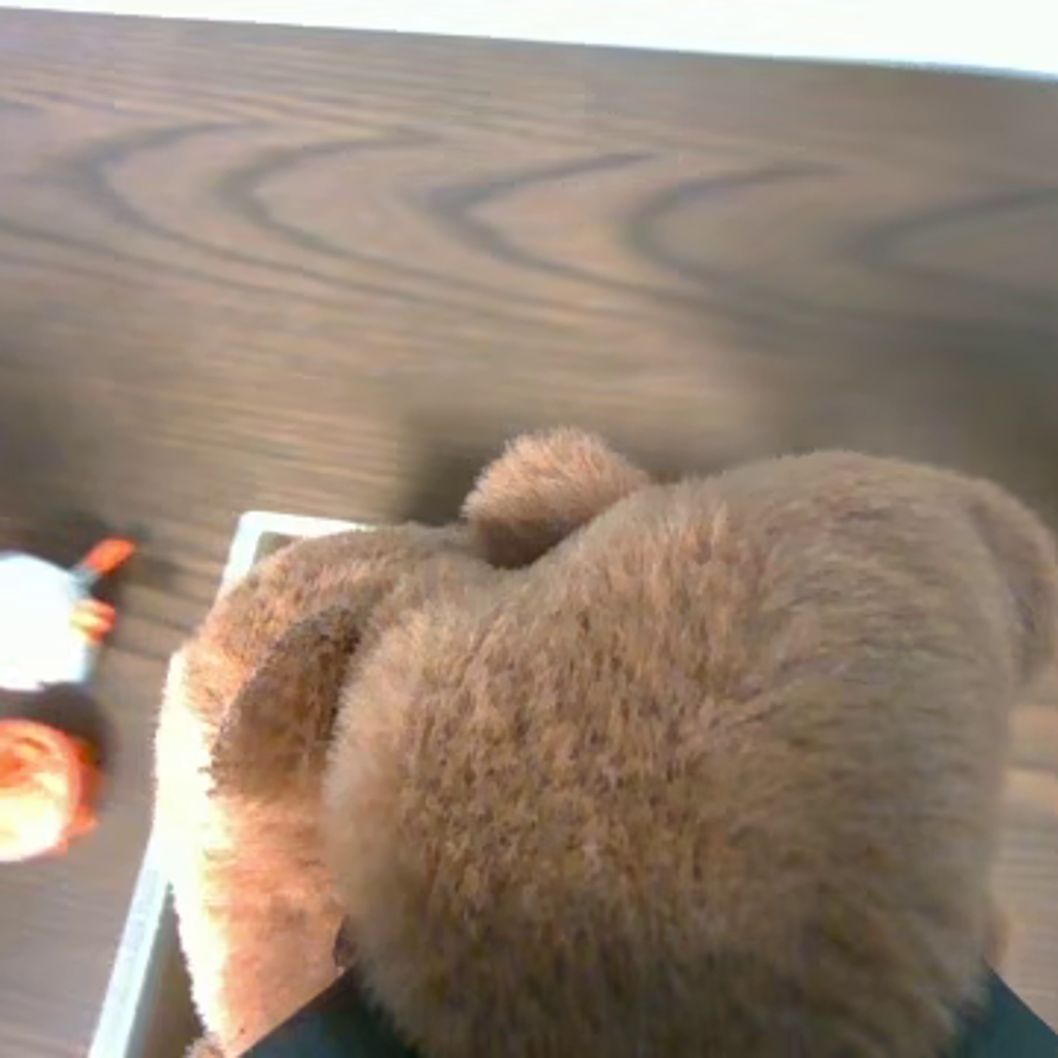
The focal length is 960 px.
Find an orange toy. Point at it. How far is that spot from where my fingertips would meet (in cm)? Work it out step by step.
Where the fingertips would meet: pixel (668, 875), depth ~ 9.5 cm
Orange toy: pixel (16, 789), depth ~ 37.2 cm
Ahead = object depth - fingertip depth = 37.2 - 9.5 = 27.7 cm
Right of the fingertips ~ -25.7 cm
Down from the fingertips ~ 6.9 cm
Distance = sqrt(ahead**2 + right**2 + down**2) = sqrt(27.7**2 + (-25.7)**2 + 6.9**2) = 38.4 cm
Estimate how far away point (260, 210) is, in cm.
46.5
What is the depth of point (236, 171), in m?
0.472
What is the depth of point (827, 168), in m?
0.450
